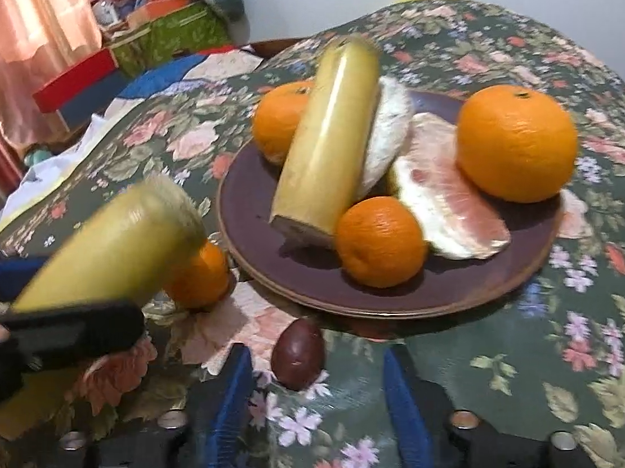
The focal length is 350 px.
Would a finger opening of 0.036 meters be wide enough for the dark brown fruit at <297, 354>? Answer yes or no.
Yes
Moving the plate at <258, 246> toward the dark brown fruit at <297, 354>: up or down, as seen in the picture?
down
